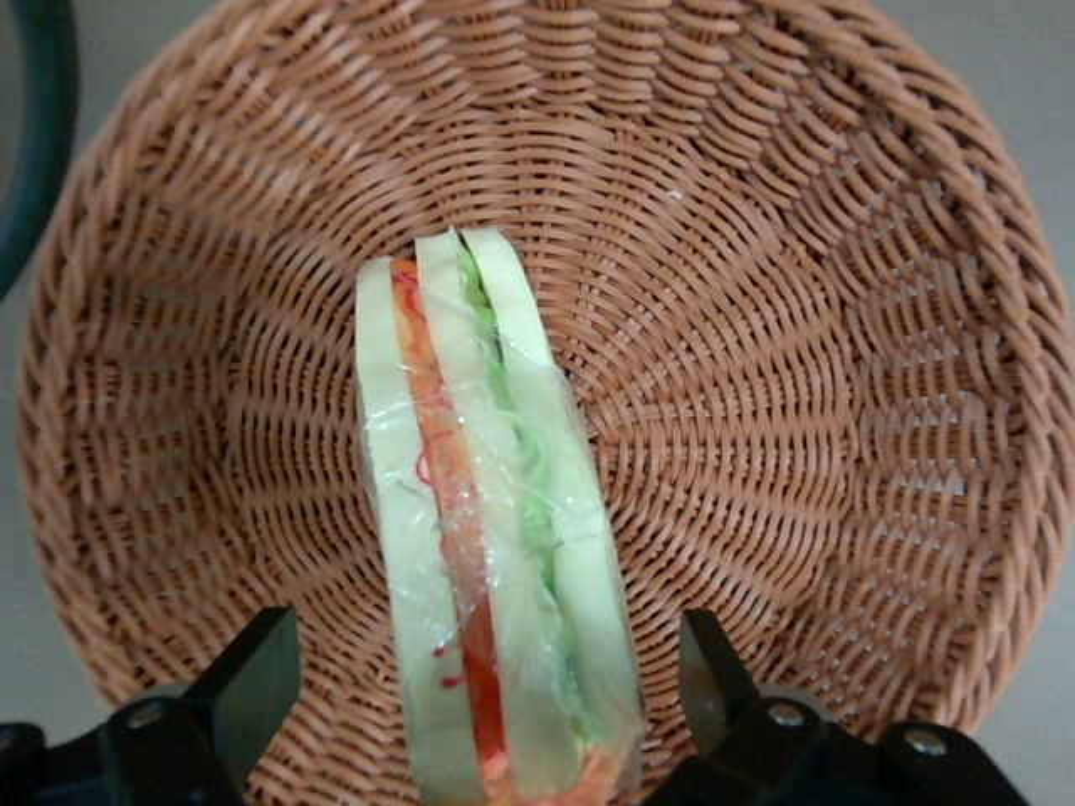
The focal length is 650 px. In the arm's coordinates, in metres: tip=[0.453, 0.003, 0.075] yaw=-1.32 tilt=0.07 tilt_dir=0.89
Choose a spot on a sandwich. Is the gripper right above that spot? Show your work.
Sandwich: pixel (487, 536)
Going straight down, the gripper lands at: (493, 620)
Offset right in the picture ≈ 0.002 m
Offset up in the picture ≈ 0.031 m
Picture right, in the arm's axes = (cos(yaw), sin(yaw)) = (cos(-1.32), sin(-1.32)) = (0.248, -0.969)
Picture up, in the arm's axes = (-sin(yaw), cos(yaw)) = (0.969, 0.248)
Move = offset right * picture right + offset up * picture up = 0.002 * (0.248, -0.969) + 0.031 * (0.969, 0.248) = (0.031, 0.006) m
New position = tip + move = (0.453, 0.003) + (0.031, 0.006) = (0.484, 0.009) m
Length of the move = sqrt(0.031^2 + 0.006^2) = 0.032 m
Lined up (within 0.02 m)? 0.032 >= 0.02, so no
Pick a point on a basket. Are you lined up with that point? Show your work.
Basket: pixel (807, 334)
Going straight down, the gripper lands at: (493, 620)
Offset right in the picture ≈ 0.097 m
Offset up in the picture ≈ 0.071 m
Picture right, in the arm's axes = (cos(yaw), sin(yaw)) = (cos(-1.32), sin(-1.32)) = (0.248, -0.969)
Picture up, in the arm's axes = (-sin(yaw), cos(yaw)) = (0.969, 0.248)
Move = offset right * picture right + offset up * picture up = 0.097 * (0.248, -0.969) + 0.071 * (0.969, 0.248) = (0.093, -0.076) m
New position = tip + move = (0.453, 0.003) + (0.093, -0.076) = (0.546, -0.073) m
Length of the move = sqrt(0.093^2 + (-0.076)^2) = 0.120 m
Lined up (within 0.02 m)? 0.120 >= 0.02, so no
